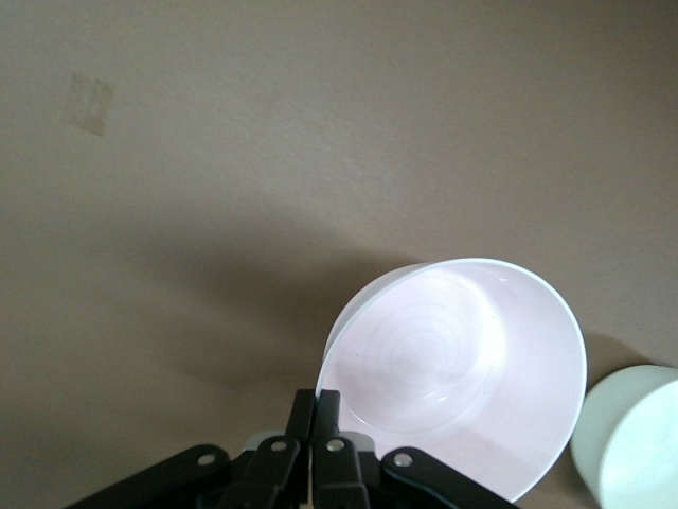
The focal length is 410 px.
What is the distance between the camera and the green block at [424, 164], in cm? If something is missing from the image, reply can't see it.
can't see it
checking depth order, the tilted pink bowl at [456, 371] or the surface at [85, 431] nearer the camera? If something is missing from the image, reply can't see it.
I'd say the tilted pink bowl at [456, 371].
